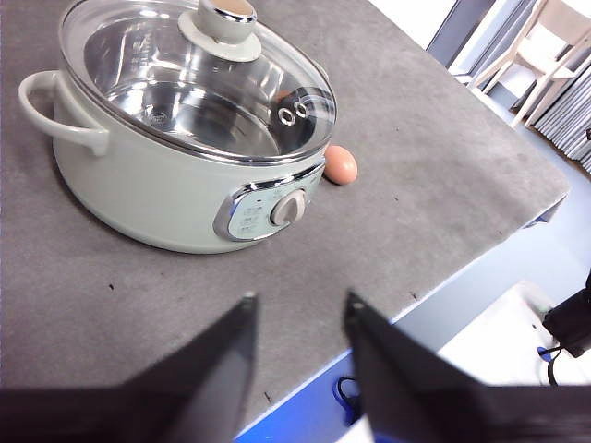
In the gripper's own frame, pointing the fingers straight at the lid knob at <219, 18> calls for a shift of 6.3 cm to the left and 10.5 cm up.
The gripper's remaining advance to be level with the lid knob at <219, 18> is 24.1 cm.
